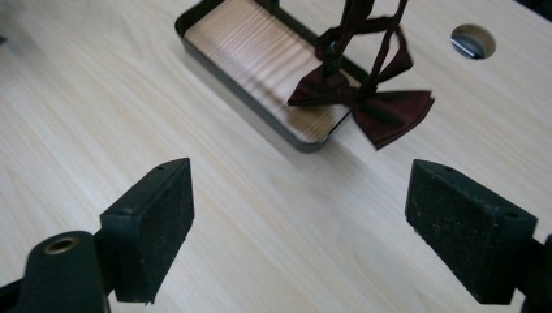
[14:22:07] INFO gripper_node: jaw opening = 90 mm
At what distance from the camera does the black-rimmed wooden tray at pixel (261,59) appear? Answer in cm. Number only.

30.5

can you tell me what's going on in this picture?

a dark red bow tie hangs over a dark-rimmed tray with a wood-grain base on a pale tabletop, with two black gripper fingers in the foreground.

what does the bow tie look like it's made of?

some kind of fabric

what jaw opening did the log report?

90 mm

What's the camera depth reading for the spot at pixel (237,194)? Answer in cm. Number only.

26.8

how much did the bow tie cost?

there's no way to tell its price from the photo.

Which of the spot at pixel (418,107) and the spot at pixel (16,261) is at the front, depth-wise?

spot at pixel (418,107)

